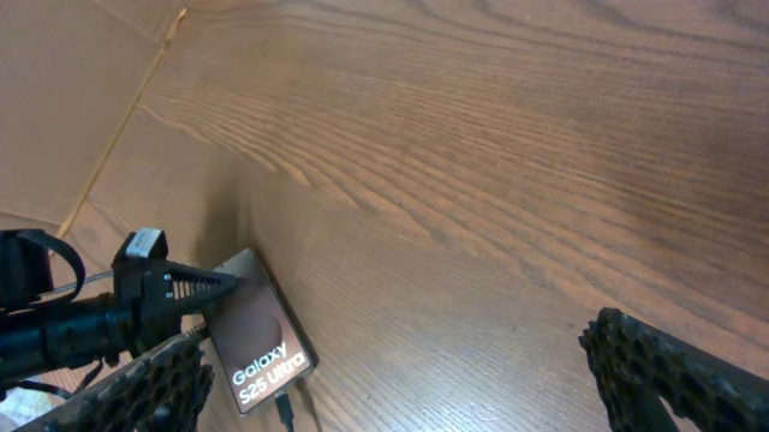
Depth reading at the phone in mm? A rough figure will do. 386
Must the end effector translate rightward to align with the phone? Nope
